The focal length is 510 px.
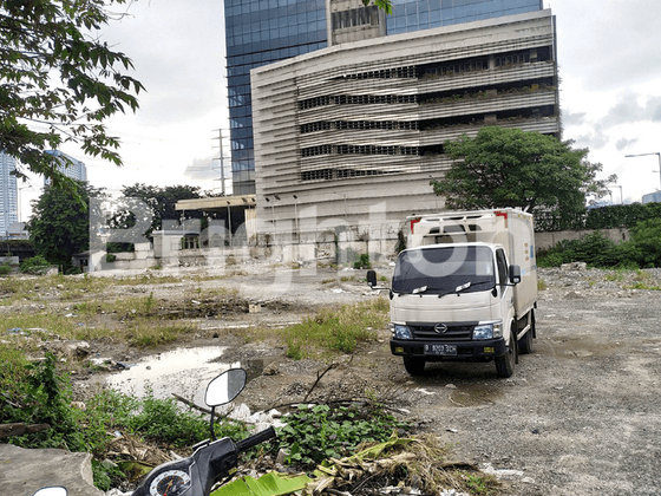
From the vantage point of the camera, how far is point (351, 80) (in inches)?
2219

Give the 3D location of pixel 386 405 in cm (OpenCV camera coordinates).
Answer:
(71, 200, 656)

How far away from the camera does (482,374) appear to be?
8.29 metres

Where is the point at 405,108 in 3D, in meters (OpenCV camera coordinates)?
(7.82, -14.67, 54.20)

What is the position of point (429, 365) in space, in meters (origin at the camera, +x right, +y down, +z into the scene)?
(1.71, 2.05, 9.03)

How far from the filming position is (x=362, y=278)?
28.0m

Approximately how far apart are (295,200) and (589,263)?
37242 millimetres

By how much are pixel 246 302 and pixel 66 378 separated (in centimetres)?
1390

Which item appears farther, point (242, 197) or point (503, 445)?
point (242, 197)

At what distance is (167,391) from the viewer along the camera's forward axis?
304 inches

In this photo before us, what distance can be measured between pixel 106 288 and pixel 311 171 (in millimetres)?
35619

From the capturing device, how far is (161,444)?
5193 mm

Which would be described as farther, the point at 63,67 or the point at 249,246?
the point at 249,246

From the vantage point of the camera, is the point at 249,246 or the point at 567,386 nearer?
the point at 567,386

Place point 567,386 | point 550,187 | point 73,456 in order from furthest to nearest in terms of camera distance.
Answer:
point 550,187 > point 567,386 > point 73,456

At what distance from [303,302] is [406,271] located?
11421 millimetres

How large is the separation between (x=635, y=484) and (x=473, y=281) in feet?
11.9

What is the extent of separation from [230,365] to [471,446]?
17.1 ft

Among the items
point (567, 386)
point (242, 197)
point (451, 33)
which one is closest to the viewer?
point (567, 386)

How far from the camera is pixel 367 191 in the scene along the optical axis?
2225 inches

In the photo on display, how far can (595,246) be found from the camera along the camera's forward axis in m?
30.5

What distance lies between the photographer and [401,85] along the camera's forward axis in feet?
178

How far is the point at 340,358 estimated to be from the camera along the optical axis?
31.8ft
